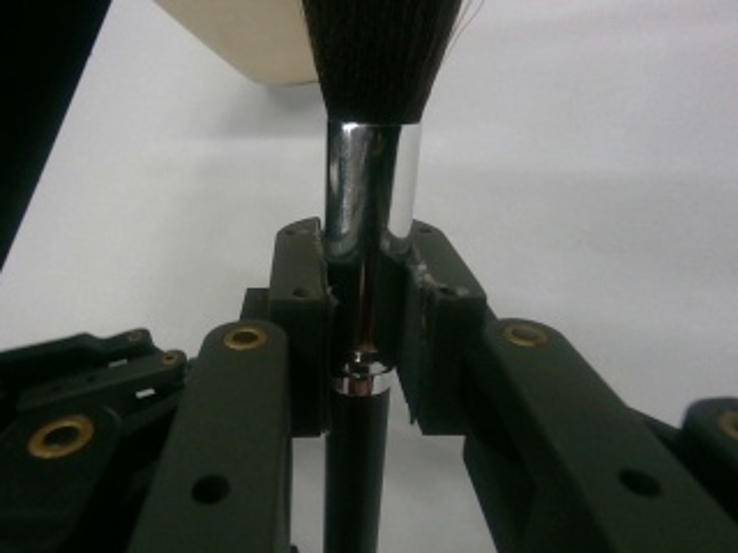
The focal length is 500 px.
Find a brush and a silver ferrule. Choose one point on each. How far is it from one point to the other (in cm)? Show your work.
Brush: at (379, 40), depth: about 7.2 cm
Silver ferrule: at (372, 150), depth: about 8.3 cm
Gap in the image plane: about 1.3 cm
Depth gap = 8.3 - 7.2 = 1.1 cm
Total distance = sqrt(gap in the image plane^2 + depth gap^2) = sqrt(1.3^2 + 1.1^2) = 1.7 cm
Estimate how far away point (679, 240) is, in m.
0.14
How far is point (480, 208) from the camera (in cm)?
18.2
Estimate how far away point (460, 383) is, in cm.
8.0
